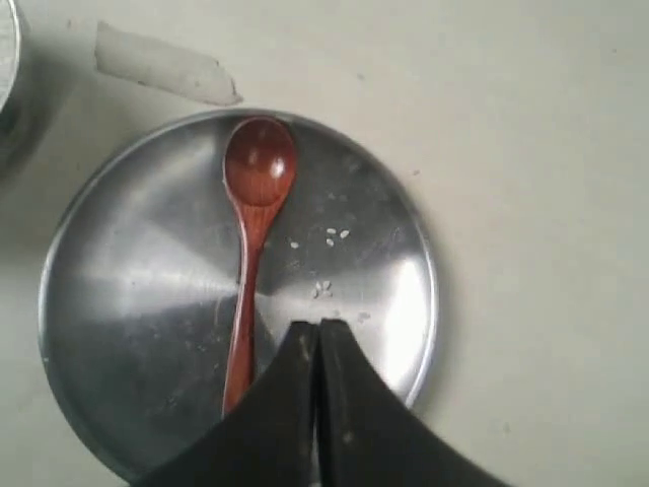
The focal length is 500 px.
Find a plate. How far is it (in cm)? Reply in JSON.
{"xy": [138, 284], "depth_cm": 26.6}
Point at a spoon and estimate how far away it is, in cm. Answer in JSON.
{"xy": [260, 159], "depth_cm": 28.1}
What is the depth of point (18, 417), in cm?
24.6
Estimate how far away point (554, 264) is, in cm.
30.4
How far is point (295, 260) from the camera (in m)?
0.281
